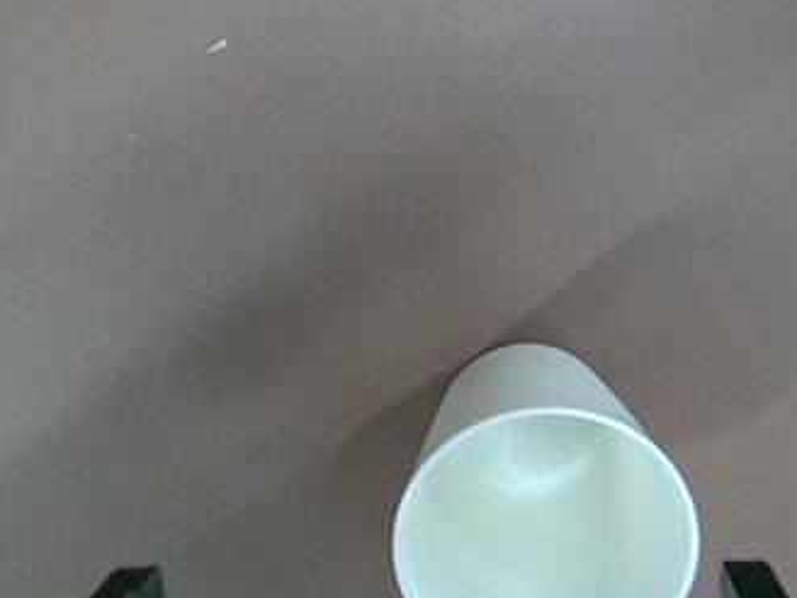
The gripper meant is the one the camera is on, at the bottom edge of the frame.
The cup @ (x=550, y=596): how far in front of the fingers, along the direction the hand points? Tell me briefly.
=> Approximately 3.6 inches.
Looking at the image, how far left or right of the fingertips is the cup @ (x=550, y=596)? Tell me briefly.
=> 1.0 inches to the right, approximately.
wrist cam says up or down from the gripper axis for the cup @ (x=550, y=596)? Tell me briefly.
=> Direction: down.
